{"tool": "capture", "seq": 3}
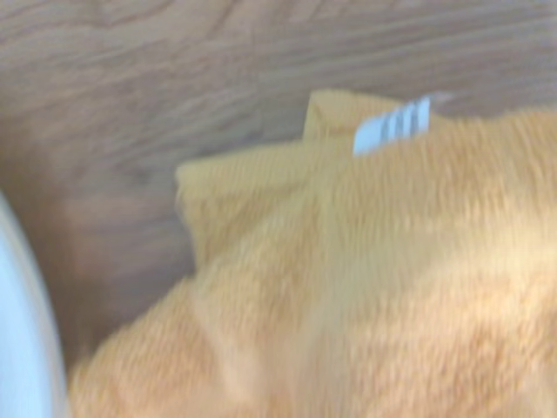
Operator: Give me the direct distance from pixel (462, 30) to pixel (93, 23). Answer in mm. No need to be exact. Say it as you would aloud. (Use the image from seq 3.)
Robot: One hundred thirty-one millimetres.
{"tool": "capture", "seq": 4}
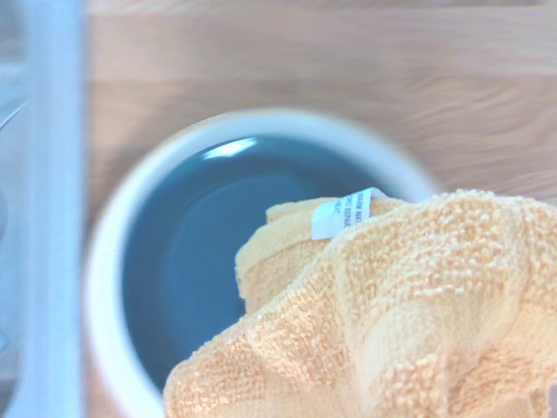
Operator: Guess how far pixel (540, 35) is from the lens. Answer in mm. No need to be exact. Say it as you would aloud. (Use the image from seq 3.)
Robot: One hundred eighty-five millimetres.
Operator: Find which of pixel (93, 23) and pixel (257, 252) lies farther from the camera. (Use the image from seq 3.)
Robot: Pixel (93, 23).
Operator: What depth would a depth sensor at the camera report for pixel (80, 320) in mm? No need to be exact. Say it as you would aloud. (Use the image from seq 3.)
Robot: One hundred ninety millimetres.
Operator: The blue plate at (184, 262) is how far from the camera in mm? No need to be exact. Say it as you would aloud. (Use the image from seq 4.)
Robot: Three hundred sixty-three millimetres.
